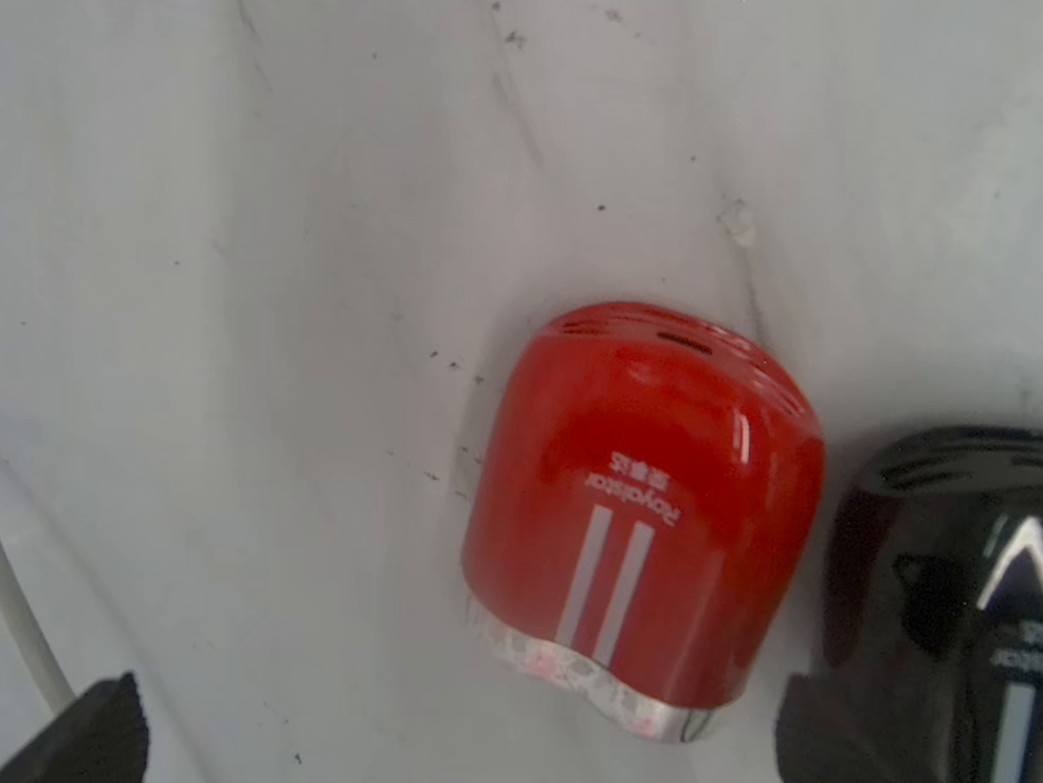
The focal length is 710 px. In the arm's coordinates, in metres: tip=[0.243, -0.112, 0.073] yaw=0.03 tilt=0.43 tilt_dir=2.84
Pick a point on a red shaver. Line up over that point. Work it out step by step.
Red shaver: at (646, 501)
Going straight down, the gripper lands at: (541, 567)
Error right in the picture ~ 0.016 m
Error up in the picture ~ 0.015 m
Picture right, in the arm's axes = (cos(yaw), sin(yaw)) = (cos(0.03), sin(0.03)) = (1.000, 0.030)
Picture up, in the arm's axes = (-sin(yaw), cos(yaw)) = (-0.030, 1.000)
Move = error right * picture right + error up * picture up = 0.016 * (1.000, 0.030) + 0.015 * (-0.030, 1.000) = (0.016, 0.015) m
Target = tip + move = (0.243, -0.112) + (0.016, 0.015) = (0.259, -0.097) m
Length of the move = sqrt(0.016**2 + 0.015**2) = 0.022 m
Lined up to begin with (within 0.02 m)? 0.022 >= 0.02, so no
